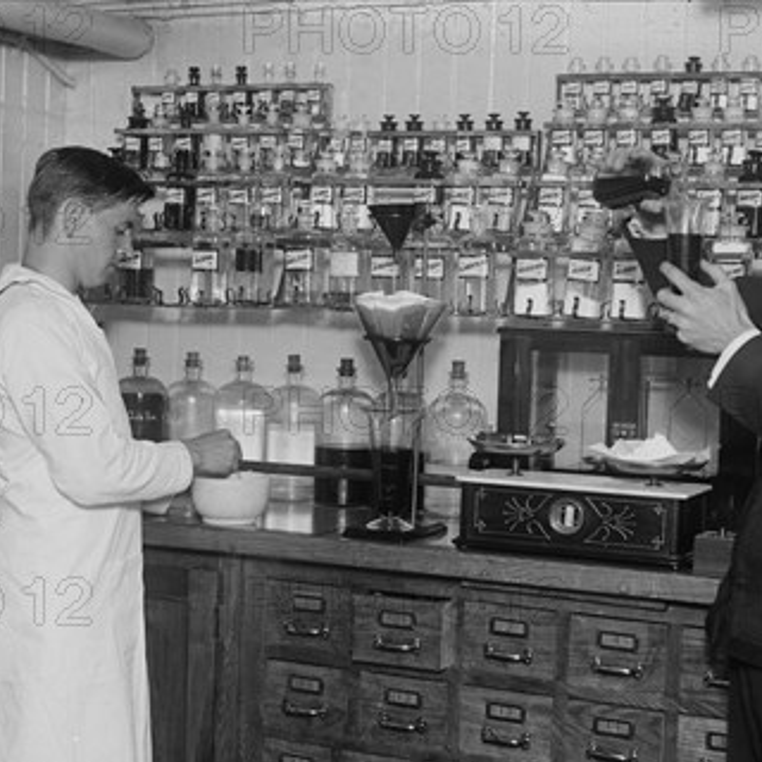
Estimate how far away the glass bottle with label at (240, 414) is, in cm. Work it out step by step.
Endpoints: (253, 364), (241, 456)
Physical size ≈ 27.8 cm
Apparent size = √((253 − 241)² + (456 − 364)²) = 93 px
Focal length ≈ 1720 px
Depth = focal length × physical size / apparent size = 1720 × 27.8 / 93 = 514.2 cm
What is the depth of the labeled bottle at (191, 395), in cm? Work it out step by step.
Endpoints: (189, 350), (191, 438)
Physical size ≈ 26.9 cm
Apparent size = √((191 − 189)² + (438 − 350)²) = 88 px
Depth = focal length × physical size / apparent size = 1720 × 26.9 / 88 = 525.8 cm
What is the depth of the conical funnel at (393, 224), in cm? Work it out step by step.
Endpoints: (368, 215), (420, 215)
Physical size ≈ 13.7 cm
Apparent size = 420 − 368 = 52 px
Depth = focal length × physical size / apparent size = 1720 × 13.7 / 52 = 453.2 cm
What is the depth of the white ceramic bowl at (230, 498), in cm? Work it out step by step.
Endpoints: (191, 498), (269, 498)
Physical size ≈ 19.9 cm
Apparent size = 269 − 191 = 78 px
Depth = focal length × physical size / apparent size = 1720 × 19.9 / 78 = 438.8 cm
